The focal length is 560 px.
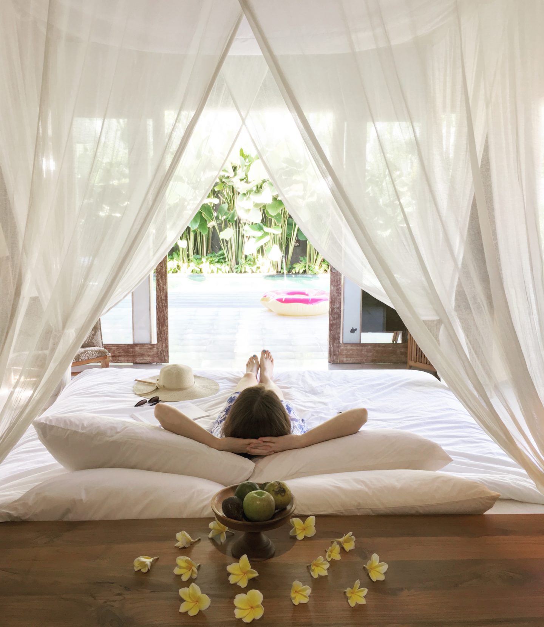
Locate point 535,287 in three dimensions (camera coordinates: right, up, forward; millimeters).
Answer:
(739, 72, 1572)

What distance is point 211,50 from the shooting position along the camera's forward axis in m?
1.71

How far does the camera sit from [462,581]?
124 centimetres

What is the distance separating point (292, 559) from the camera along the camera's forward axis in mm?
1312

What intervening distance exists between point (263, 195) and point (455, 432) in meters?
6.45

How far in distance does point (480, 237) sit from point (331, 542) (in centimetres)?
92

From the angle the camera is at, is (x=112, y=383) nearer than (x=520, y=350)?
No

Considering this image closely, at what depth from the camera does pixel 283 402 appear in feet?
8.54

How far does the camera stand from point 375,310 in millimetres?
5371

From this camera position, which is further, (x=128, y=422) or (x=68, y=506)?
(x=128, y=422)

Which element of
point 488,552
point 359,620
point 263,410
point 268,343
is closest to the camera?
point 359,620

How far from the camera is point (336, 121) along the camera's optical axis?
5.55 ft

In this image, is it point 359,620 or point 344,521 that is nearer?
point 359,620

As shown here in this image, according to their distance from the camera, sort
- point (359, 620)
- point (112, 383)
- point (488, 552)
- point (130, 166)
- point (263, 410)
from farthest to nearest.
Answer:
point (112, 383) > point (263, 410) > point (130, 166) > point (488, 552) > point (359, 620)

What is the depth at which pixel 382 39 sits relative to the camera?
1.59m

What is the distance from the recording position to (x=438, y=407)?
2711 mm

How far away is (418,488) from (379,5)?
1379mm

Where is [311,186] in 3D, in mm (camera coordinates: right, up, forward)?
(182, 590, 2607)

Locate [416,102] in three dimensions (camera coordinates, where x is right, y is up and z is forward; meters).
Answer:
(0.41, 0.60, 1.59)

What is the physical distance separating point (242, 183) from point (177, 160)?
24.4ft

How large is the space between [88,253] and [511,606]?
140 centimetres

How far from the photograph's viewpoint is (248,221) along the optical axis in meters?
9.41

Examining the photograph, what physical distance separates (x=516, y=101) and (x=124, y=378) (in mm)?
2485
